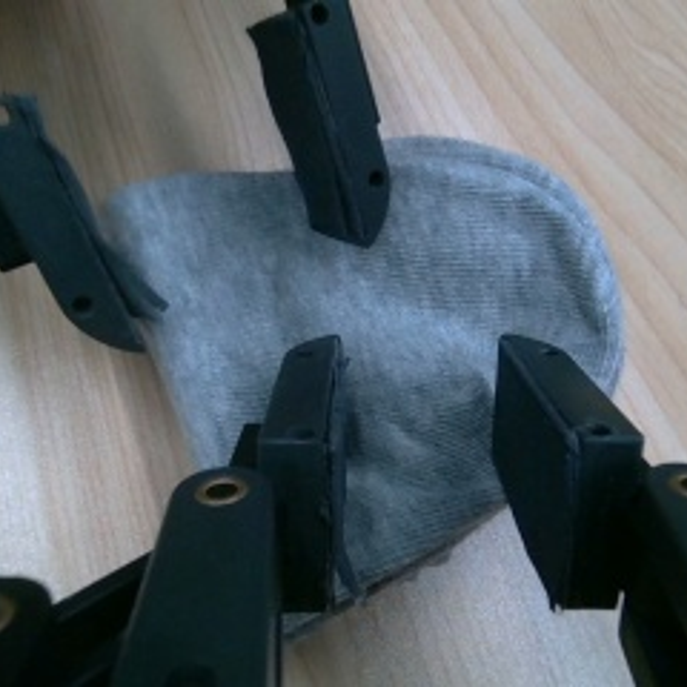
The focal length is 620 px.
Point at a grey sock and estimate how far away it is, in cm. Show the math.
Pixel: (485, 264)
Opposite edges: (182, 412), (606, 254)
Apparent span = √((606 - 182)² + (412 - 254)²) = 452 px
Real span ≈ 7.1 cm
Distance from the camera = focal length · real span / apparent span = 620 · 7.1 / 452 = 9.7 cm
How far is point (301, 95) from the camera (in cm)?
10.4
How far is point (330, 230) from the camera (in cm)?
11.4
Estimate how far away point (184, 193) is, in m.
0.102
